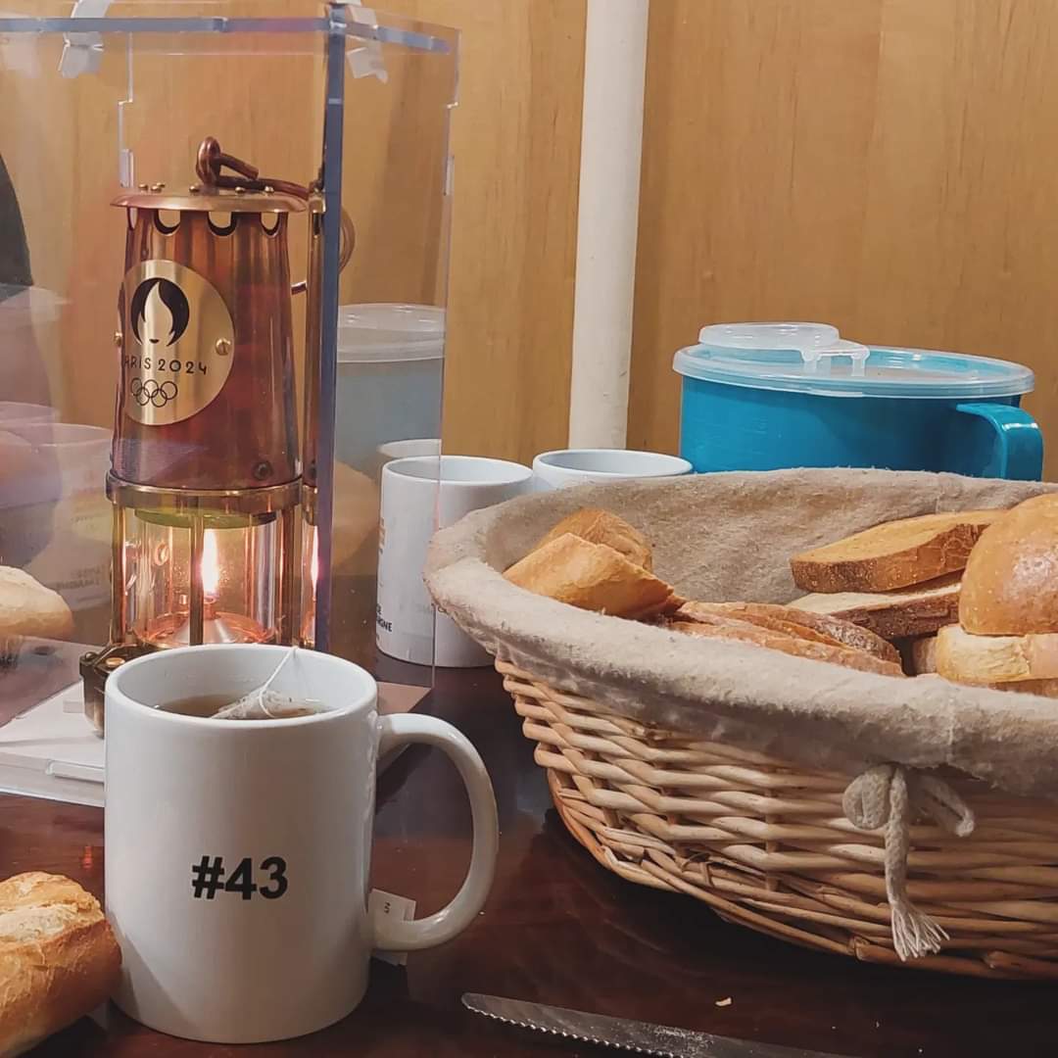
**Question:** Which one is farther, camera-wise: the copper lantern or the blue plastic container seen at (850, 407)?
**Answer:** blue plastic container

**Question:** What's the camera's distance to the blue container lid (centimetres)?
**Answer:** 101.6

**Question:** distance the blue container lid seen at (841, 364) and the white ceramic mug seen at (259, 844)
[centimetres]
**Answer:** 50.2

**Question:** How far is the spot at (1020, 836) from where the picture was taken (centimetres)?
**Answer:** 61.3

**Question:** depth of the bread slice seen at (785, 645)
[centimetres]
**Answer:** 68.2

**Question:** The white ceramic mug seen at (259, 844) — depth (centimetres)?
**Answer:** 60.3

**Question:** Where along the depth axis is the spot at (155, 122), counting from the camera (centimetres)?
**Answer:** 80.0

